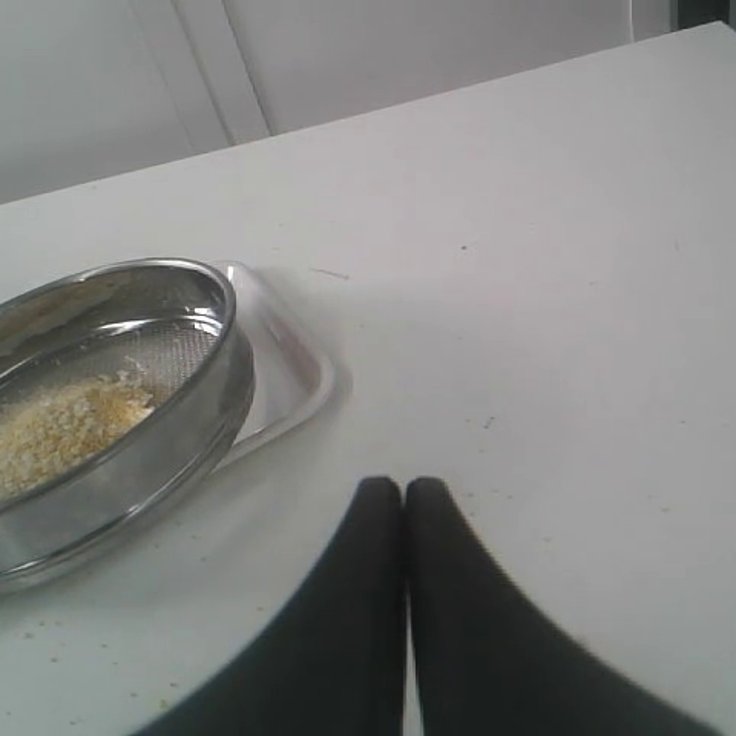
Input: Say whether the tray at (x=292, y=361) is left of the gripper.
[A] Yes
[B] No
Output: A
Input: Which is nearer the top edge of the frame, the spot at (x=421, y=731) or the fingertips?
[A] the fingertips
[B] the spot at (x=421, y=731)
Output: A
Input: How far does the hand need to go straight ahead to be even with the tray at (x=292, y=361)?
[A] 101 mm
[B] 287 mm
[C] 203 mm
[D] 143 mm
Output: B
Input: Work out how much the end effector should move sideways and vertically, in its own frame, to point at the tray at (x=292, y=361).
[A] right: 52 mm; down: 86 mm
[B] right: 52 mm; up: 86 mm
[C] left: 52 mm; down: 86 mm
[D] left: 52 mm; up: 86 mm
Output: C
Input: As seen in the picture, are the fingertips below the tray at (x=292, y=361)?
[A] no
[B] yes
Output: B
